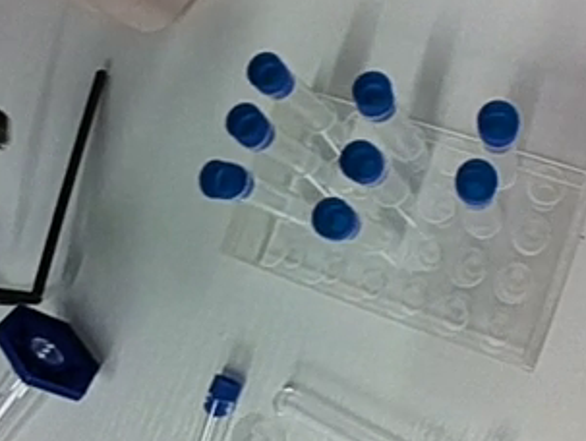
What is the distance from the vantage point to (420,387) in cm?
26.8

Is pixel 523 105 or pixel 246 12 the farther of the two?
pixel 246 12

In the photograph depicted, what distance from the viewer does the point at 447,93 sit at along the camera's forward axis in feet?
0.929

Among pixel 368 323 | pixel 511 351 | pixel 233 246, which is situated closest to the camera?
pixel 511 351

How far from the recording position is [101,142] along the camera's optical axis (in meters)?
0.338

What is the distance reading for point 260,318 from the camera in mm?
295

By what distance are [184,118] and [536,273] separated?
18.1cm

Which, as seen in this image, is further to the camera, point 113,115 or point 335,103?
point 113,115

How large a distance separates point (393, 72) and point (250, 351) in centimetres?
14.0

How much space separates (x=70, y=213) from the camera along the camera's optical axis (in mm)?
337

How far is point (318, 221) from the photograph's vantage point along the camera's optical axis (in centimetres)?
20.1

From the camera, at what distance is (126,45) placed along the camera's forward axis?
343 millimetres

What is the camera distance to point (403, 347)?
27.3 centimetres

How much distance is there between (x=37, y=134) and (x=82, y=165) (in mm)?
40

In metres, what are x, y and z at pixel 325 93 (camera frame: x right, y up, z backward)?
(0.015, 0.058, -0.300)

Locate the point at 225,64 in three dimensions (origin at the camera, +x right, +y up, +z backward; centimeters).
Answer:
(-3.3, 7.7, -32.2)

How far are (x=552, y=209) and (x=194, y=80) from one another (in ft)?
0.597

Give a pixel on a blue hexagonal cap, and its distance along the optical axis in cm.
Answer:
[43,356], 29.3 cm
